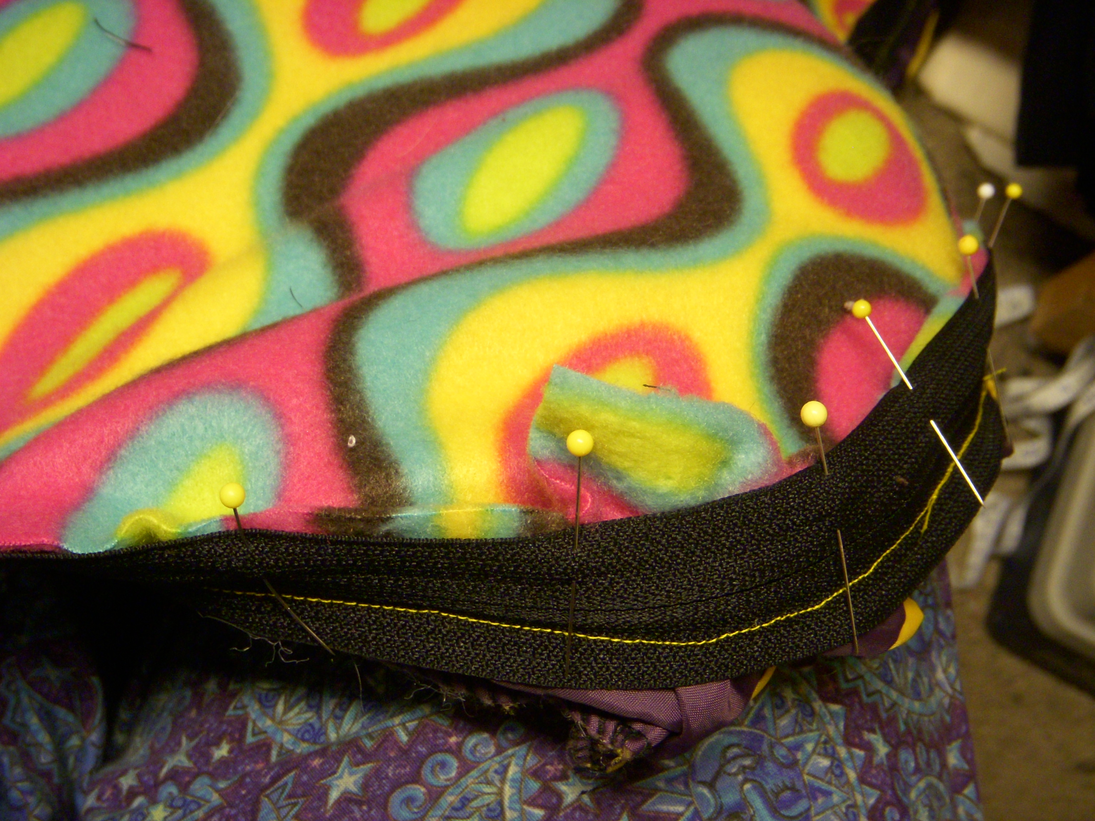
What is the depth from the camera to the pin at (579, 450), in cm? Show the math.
Opposite edges: (572, 432), (568, 673)
Physical span across the view ~ 4.2 cm
Span in pixels = sqrt((572 - 568)**2 + (673 - 432)**2) = 241 px
Focal length ~ 2080 px
Depth = focal length * physical span / span in pixels = 2080 * 4.2 / 241 = 36.2 cm
